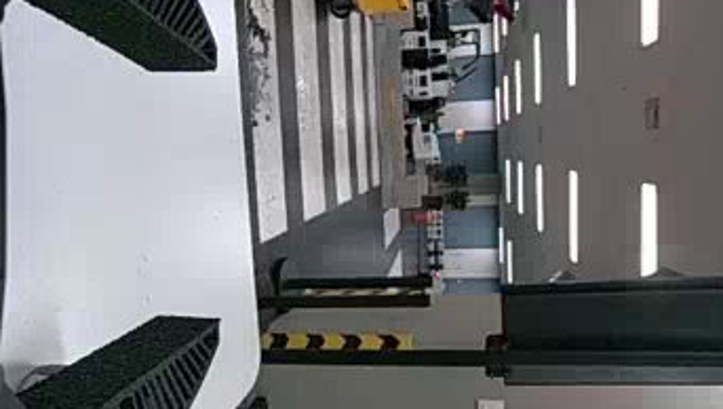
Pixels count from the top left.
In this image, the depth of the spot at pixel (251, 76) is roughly 2.39 m.
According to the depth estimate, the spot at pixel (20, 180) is 0.30 m from the camera.
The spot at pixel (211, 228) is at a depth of 0.52 m.
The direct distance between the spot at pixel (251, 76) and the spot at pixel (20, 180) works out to 2.22 m.
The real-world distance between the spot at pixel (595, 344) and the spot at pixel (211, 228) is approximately 1.30 m.
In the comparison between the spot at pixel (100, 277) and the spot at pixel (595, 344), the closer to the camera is the spot at pixel (100, 277).
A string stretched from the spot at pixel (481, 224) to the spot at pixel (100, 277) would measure 14.62 m.
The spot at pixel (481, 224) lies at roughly 14.40 m from the camera.
